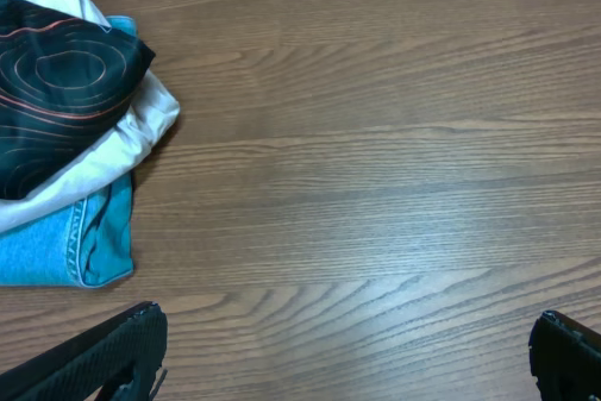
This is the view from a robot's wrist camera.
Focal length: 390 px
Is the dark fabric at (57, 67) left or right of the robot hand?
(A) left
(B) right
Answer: A
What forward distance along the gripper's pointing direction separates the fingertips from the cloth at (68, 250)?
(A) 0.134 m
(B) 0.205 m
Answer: B
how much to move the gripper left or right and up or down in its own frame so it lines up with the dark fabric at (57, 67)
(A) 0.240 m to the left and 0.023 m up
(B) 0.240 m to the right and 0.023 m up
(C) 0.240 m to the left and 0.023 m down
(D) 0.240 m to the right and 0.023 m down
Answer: A
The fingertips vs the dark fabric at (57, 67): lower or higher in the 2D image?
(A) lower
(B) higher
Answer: A
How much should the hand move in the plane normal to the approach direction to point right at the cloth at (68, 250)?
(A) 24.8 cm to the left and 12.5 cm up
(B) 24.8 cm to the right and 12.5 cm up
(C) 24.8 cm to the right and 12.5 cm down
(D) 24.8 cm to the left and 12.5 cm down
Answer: D
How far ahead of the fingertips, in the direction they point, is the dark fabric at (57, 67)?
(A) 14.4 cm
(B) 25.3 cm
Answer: B
